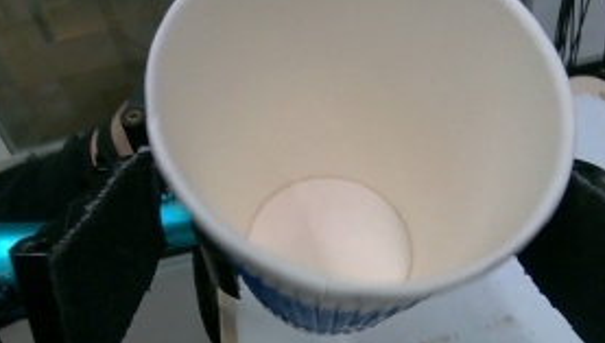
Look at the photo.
Which one is more in the foreground, the cup at pixel [328, 84] or the spot at [33, 134]?
The cup at pixel [328, 84]
Kindly provide the distance between the cup at pixel [328, 84] and the spot at [531, 180].
~2.4 in
Does the spot at [372, 97] appear deeper in the image than the spot at [544, 328]?
No
What depth does the camera see the spot at [75, 71] at?
~97.8 in
How far off is the spot at [368, 210] from whoever took this picture?
~6.0 in
From where the camera sits, does the spot at [531, 180] lie nearer than the spot at [243, 79]?
Yes
What is the Euclidean distance between the spot at [33, 134] and the spot at [368, 210]?
~113.0 in
